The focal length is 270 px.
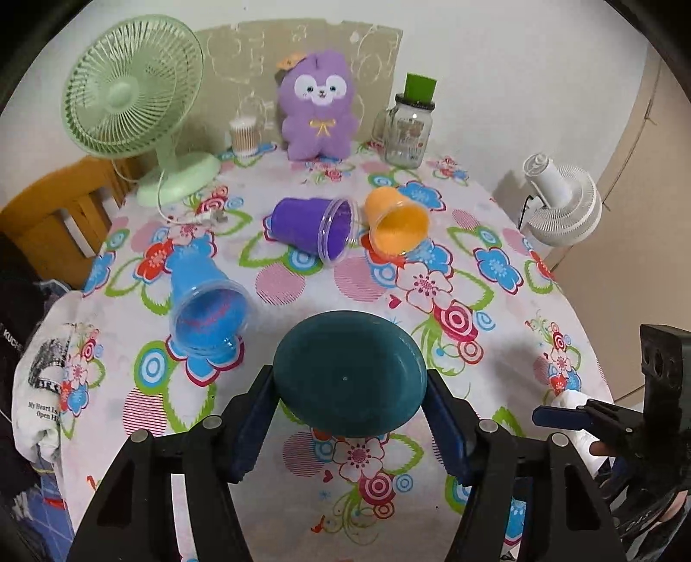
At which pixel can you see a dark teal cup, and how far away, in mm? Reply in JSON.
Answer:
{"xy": [349, 372], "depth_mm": 97}

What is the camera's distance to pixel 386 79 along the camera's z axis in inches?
15.84

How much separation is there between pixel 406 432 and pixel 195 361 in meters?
0.200

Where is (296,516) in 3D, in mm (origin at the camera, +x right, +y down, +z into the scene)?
(-40, 166, 153)

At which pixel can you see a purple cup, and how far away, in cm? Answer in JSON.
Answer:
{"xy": [315, 227], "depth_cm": 24.5}

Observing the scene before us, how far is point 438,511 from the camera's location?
0.527 ft

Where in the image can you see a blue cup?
[203,298]

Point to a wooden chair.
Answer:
(56, 216)

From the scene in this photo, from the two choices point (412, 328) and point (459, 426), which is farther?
point (412, 328)

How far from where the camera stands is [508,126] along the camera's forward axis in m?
0.523

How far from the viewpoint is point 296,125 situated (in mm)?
379

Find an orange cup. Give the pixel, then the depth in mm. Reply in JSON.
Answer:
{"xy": [395, 221], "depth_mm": 325}

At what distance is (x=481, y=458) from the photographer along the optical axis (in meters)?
0.062

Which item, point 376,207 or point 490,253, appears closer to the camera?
point 376,207

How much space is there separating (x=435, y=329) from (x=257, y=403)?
0.211 meters

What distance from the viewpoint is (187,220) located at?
12.61 inches

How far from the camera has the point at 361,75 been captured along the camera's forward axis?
0.390m

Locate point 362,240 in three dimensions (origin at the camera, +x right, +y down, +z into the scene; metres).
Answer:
(0.018, -0.076, 0.322)

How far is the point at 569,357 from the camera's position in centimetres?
25.5

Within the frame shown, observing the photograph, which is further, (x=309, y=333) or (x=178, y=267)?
(x=178, y=267)

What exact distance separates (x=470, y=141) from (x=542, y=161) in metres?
0.210

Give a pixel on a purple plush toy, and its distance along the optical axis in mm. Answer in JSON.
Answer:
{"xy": [318, 108], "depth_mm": 359}

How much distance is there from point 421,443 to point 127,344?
1.011 ft
